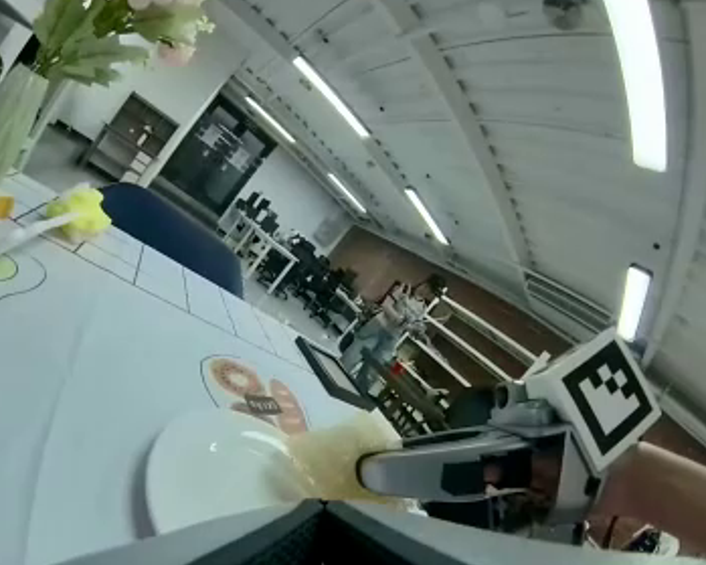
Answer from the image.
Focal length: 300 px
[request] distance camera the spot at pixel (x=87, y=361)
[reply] Roughly 5.8 inches.
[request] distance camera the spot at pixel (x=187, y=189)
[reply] Roughly 168.1 inches.
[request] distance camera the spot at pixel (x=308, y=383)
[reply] Roughly 15.6 inches.
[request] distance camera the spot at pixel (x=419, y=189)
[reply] Roughly 177.3 inches.
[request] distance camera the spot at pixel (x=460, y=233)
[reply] Roughly 183.3 inches.
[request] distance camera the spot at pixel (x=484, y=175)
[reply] Roughly 119.4 inches.
